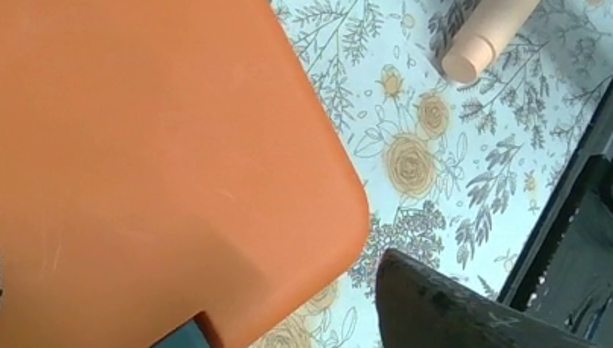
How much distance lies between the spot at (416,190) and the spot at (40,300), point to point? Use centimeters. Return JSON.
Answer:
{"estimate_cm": 31.7}
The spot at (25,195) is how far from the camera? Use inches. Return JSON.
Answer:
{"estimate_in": 5.9}
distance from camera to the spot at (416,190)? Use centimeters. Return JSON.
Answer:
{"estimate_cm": 43.6}
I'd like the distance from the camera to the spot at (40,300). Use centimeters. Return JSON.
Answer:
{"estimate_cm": 14.8}
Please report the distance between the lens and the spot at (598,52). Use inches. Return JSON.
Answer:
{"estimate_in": 22.4}
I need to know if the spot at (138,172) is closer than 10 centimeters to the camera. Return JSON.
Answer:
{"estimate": false}
